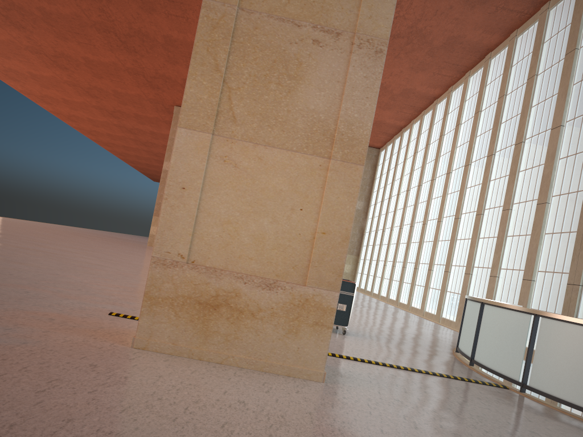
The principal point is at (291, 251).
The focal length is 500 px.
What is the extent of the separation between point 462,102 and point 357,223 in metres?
27.9

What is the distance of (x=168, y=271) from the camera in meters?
7.89

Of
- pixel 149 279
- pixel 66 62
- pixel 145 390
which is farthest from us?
pixel 66 62

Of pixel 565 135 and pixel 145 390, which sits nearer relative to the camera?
pixel 145 390

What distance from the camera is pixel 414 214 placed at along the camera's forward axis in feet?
139

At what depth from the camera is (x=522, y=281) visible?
75.5 ft

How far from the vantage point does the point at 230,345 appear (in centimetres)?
794

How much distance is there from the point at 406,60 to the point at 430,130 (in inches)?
317

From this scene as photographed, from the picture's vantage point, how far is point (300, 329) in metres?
8.01

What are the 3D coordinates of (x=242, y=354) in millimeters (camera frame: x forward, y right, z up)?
(7946, -768, -1630)

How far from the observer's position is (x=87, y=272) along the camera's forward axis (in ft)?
57.0

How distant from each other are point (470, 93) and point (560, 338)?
28981 mm

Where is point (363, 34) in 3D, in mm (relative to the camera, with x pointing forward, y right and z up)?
(8073, 1154, 3481)

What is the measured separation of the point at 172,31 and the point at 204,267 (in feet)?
120

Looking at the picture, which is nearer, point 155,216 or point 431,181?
point 431,181

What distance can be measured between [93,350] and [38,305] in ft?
10.9

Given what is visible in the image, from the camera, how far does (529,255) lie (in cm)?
2286

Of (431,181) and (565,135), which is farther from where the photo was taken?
(431,181)

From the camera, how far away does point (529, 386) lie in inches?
407

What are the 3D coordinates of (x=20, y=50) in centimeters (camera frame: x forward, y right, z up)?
(5149, -2772, 2051)

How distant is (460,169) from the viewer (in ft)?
111

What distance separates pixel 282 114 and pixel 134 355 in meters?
4.34

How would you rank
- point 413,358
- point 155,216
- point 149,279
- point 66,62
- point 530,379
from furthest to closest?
point 155,216 → point 66,62 → point 413,358 → point 530,379 → point 149,279
